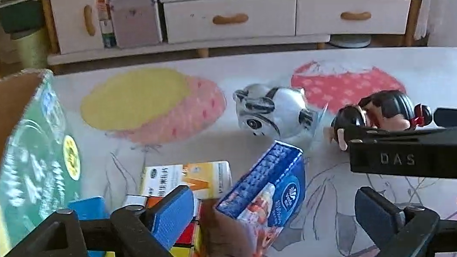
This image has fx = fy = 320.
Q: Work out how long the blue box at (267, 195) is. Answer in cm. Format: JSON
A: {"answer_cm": 7.8}
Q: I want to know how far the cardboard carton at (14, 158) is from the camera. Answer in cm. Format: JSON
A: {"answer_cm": 12.4}
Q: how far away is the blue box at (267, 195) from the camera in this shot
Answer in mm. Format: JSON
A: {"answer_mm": 184}
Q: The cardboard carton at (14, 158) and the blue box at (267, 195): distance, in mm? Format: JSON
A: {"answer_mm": 147}
